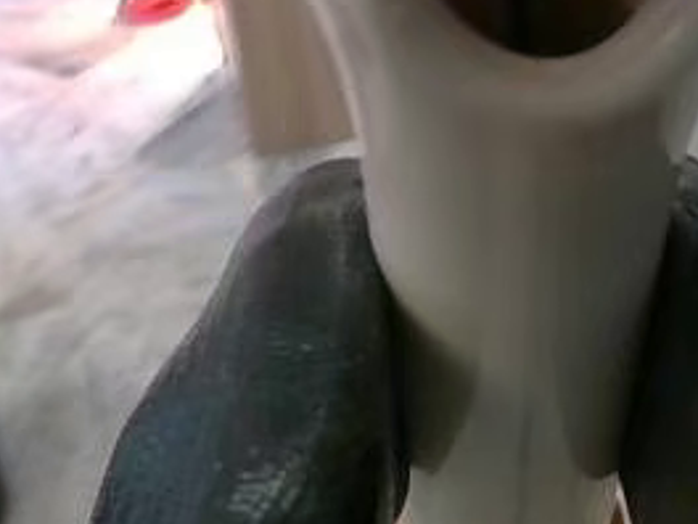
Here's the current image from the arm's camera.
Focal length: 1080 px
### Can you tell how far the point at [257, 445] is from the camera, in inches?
2.4 inches

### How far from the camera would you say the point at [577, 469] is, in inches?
3.5 inches

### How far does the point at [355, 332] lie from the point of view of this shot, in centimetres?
7.0 centimetres

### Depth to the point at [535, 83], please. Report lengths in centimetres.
6.0 centimetres

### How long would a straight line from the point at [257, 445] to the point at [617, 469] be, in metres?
0.040 metres

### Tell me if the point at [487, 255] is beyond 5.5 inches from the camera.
no

